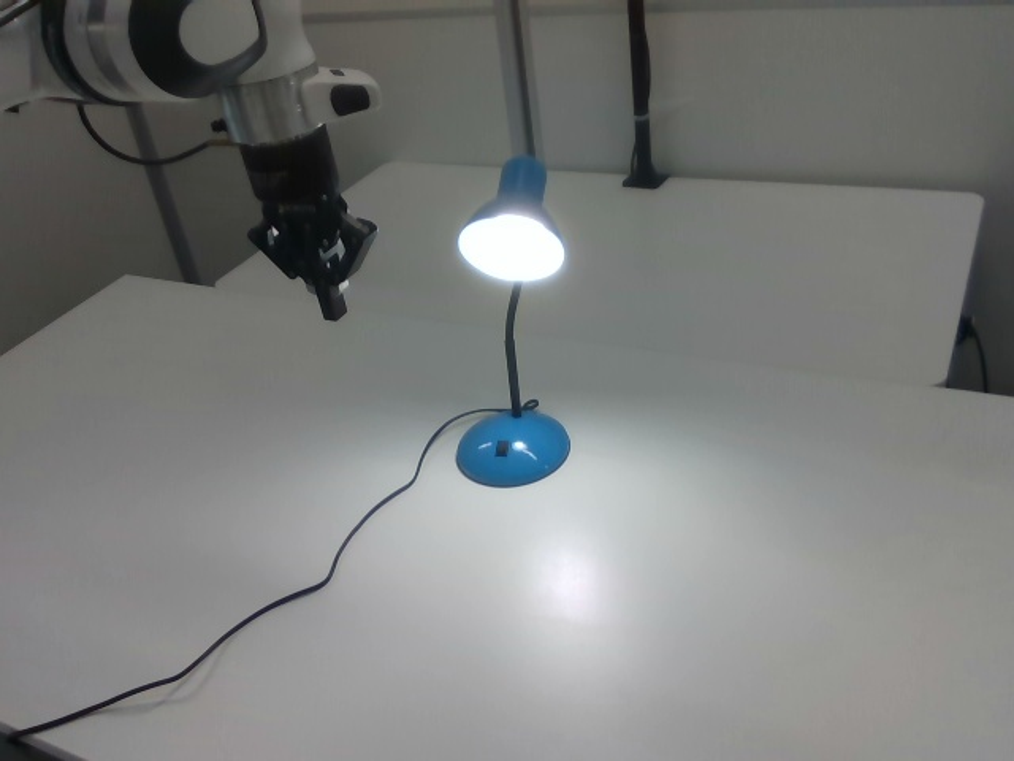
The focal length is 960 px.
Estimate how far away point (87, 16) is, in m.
0.67
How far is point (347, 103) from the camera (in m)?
0.80
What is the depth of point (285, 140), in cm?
79.4
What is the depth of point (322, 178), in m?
0.82
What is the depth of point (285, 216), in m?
0.85
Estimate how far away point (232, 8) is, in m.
0.69
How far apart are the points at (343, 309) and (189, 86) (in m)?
0.26
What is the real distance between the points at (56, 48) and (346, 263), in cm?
27.7
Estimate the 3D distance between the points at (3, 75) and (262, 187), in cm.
20.5
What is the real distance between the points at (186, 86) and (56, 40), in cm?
10.4
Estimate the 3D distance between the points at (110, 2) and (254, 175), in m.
0.18
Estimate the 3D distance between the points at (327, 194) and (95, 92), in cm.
19.4
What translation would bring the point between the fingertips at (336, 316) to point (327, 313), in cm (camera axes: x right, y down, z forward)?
-0.7, -0.2, -1.2
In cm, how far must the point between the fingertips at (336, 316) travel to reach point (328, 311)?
1.6
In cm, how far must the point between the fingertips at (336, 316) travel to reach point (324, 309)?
1.7
